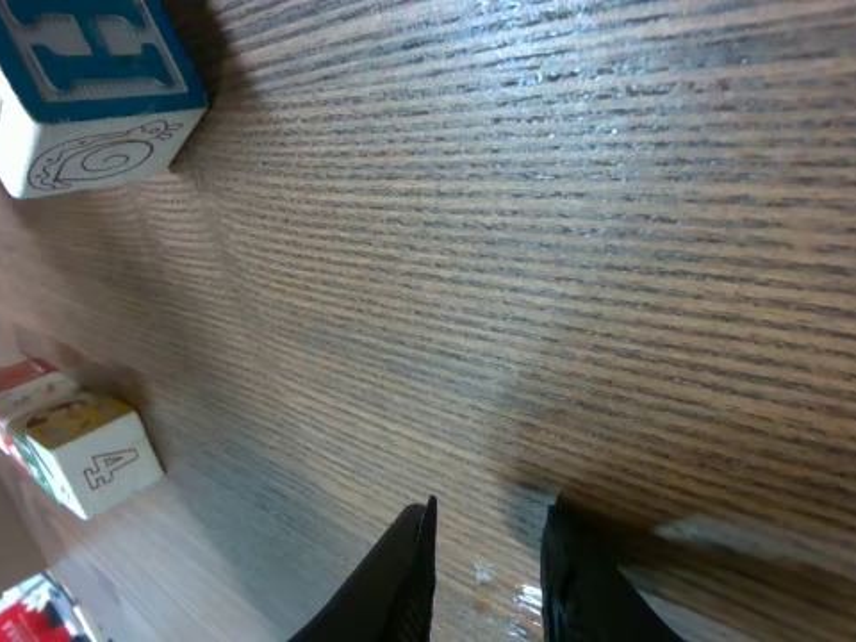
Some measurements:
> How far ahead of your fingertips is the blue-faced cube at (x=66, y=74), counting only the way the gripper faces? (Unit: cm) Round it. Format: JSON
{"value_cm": 3}
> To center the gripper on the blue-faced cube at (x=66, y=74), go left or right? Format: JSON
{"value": "left"}
